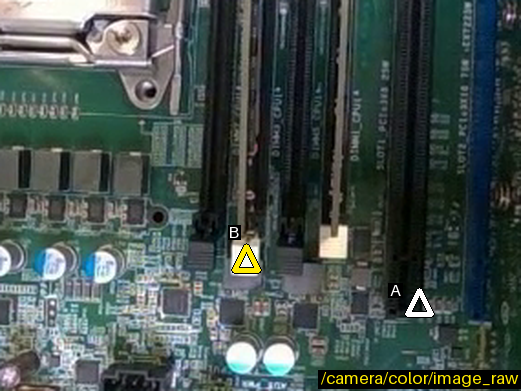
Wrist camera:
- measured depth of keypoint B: 0.168 m
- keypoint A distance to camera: 0.178 m
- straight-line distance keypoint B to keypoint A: 0.045 m
